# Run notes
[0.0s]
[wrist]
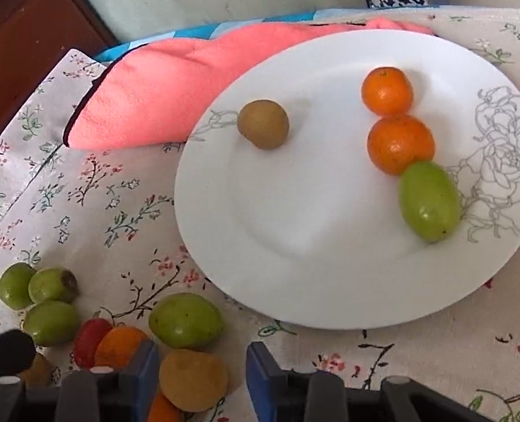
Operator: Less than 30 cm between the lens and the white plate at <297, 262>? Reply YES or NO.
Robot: YES
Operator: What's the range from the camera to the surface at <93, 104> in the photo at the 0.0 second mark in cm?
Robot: 33.0 cm
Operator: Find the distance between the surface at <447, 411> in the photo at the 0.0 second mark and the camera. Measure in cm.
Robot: 7.3 cm
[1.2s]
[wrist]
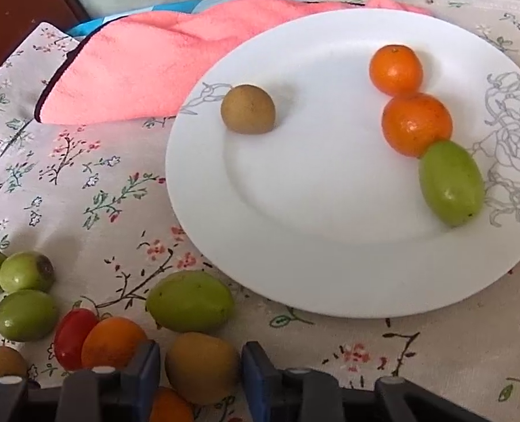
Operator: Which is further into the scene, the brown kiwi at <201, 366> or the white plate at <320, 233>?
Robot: the white plate
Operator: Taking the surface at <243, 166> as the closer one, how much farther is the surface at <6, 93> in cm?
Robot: 12.9 cm
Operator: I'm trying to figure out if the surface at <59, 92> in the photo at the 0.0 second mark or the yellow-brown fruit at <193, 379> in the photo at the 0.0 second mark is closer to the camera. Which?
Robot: the yellow-brown fruit at <193, 379> in the photo at the 0.0 second mark
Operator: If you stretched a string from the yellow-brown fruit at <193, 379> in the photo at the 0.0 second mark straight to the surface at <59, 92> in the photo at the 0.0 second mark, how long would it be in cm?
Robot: 37.1 cm
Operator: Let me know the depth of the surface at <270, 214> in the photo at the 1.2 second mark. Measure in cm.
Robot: 20.2 cm
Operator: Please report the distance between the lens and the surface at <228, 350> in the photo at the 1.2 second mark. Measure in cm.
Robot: 13.6 cm
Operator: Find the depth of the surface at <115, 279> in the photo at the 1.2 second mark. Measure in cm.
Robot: 21.1 cm
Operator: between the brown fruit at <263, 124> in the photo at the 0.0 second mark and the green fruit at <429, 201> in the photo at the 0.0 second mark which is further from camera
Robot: the brown fruit
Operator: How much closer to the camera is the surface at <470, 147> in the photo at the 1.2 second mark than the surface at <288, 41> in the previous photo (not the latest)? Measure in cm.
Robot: 10.3 cm
